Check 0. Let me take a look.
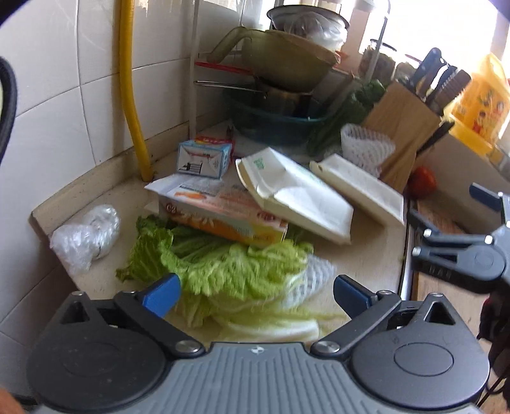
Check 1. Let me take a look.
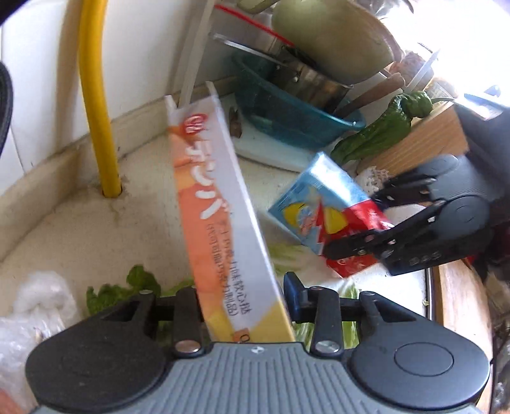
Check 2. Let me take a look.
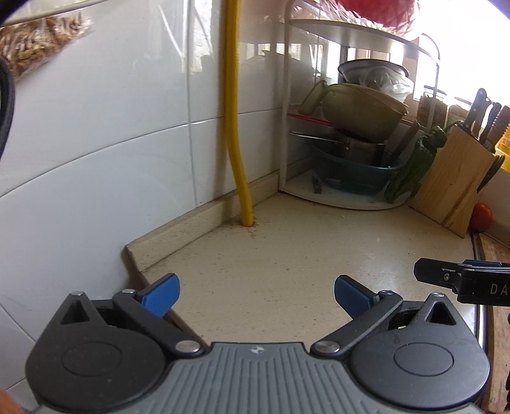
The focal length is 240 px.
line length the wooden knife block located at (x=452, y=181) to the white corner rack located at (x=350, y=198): 0.220 metres
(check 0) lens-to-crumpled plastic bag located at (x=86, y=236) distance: 0.214 metres
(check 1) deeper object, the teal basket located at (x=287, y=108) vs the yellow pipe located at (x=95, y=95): the teal basket
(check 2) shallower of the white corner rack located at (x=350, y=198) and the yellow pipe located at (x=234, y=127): the yellow pipe
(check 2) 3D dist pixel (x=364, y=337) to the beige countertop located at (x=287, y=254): 0.251 metres
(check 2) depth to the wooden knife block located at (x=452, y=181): 0.337 metres
